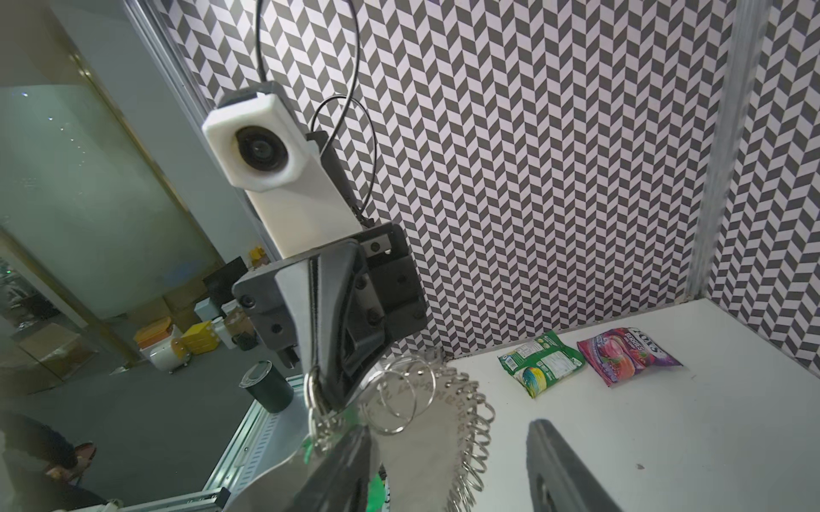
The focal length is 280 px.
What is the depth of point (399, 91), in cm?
50.2
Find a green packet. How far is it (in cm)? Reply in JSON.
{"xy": [542, 361], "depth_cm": 68.0}
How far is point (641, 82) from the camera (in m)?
0.519
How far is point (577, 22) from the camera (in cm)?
47.2
